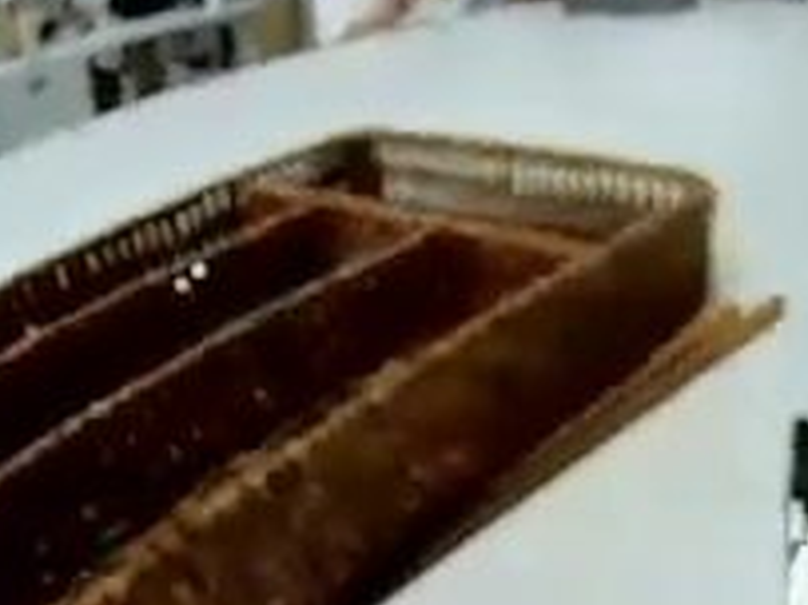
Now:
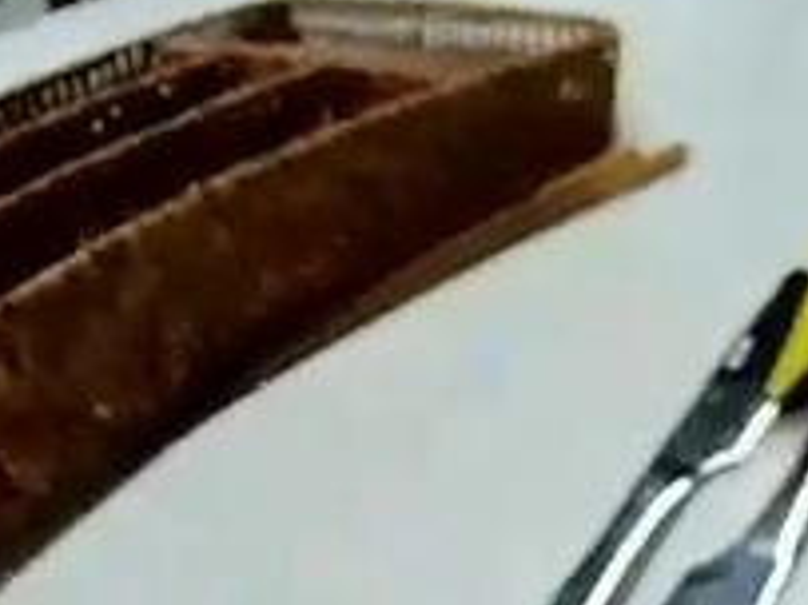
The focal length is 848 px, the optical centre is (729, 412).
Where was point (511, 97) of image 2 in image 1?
[624, 276]
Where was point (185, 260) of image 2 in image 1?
[347, 472]
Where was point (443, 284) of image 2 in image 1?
[576, 463]
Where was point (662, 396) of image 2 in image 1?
[782, 577]
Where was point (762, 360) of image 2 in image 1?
moved
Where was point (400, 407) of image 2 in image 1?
[560, 598]
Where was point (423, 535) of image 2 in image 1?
out of view
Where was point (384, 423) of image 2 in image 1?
out of view
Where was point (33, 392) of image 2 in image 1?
out of view
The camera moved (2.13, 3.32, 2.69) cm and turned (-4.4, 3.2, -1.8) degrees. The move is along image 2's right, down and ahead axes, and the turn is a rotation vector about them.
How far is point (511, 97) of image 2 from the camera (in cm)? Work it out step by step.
Match in image 1: (624, 276)
Lens distortion: too large to triangulate
Depth ≈ 27.4 cm
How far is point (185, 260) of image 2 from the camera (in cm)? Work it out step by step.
Match in image 1: (347, 472)
Lens distortion: too large to triangulate
Depth ≈ 17.3 cm
